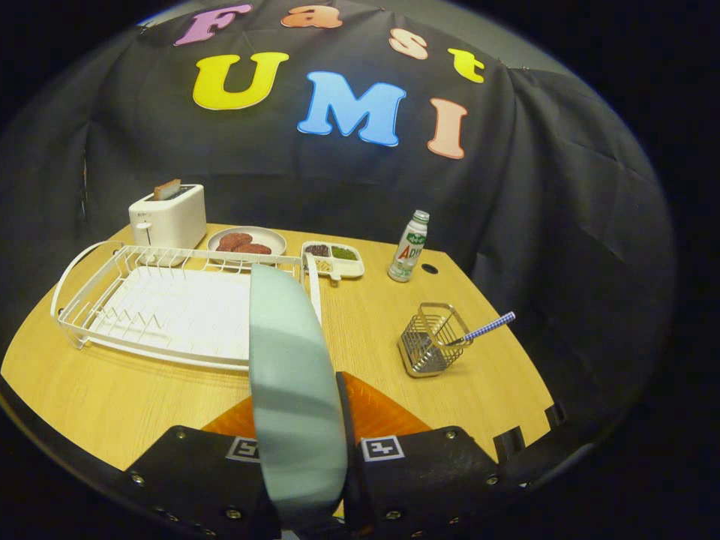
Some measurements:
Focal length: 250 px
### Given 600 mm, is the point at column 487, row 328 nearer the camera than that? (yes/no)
yes

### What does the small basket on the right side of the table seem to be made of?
It seems to be made of metal wire.

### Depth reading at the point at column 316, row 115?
That's 634 mm.

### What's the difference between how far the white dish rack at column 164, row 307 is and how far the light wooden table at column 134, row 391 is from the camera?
That's about 139 mm.

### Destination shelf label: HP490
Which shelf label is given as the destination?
The destination shelf label is HP490.

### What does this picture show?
A gripper holds a pale blue-green, rounded object above a table set with kitchen items, in front of a dark curtain with colourful letters.

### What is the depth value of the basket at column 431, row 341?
It's 340 mm away.

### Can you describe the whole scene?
A light wooden table holds a white toaster with bread in it, a white dish rack, a plate of brown patties, a divided dish of food, a bottle and a wire basket with a blue-and-white handle sticking out. A gripper in the foreground holds a smooth, pale blue-green object. Behind the table hangs a black curtain with colourful letters on it.

